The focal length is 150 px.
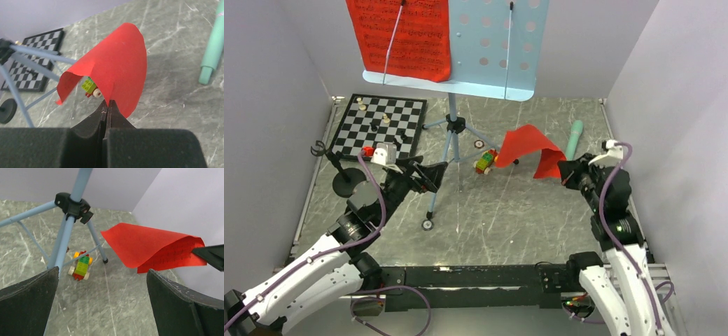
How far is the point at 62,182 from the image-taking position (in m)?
0.600

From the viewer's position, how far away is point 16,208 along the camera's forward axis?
0.534 meters

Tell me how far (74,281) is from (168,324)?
39.6cm

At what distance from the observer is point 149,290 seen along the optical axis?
0.138 meters

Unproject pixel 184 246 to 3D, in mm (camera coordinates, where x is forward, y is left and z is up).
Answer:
(407, -194, 15)

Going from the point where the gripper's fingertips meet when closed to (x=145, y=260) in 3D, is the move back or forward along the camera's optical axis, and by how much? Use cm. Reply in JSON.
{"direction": "forward", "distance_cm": 21.1}

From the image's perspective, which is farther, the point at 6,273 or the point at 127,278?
the point at 127,278

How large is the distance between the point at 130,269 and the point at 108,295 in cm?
16.6

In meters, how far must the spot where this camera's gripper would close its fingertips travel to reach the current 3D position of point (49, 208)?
0.204

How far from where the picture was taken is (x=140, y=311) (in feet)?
1.659

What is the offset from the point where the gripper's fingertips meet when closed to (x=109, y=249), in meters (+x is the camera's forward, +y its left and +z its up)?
(0.485, 0.000, 0.026)

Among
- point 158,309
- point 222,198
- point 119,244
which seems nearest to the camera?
point 158,309

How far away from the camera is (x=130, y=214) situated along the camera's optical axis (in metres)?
0.957

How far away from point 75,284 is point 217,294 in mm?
619

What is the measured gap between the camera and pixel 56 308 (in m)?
0.382

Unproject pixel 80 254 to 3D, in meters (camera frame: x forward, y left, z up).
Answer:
(0.498, 0.102, -0.008)

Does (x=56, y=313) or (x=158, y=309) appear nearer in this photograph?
(x=158, y=309)

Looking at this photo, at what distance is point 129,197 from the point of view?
2.875ft

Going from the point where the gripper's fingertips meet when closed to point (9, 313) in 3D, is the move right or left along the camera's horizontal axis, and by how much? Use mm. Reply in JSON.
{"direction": "left", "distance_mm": 42}

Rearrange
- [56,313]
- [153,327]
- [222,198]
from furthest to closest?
[222,198]
[153,327]
[56,313]

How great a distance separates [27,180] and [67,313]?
1.568ft

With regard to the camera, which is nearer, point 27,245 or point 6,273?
point 6,273

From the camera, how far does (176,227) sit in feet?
2.571

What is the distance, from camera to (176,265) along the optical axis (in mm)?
414

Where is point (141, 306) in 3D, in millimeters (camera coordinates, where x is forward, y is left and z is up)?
(521, -101, -188)

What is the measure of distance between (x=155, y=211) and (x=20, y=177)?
0.665 metres

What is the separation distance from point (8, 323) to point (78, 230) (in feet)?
1.849
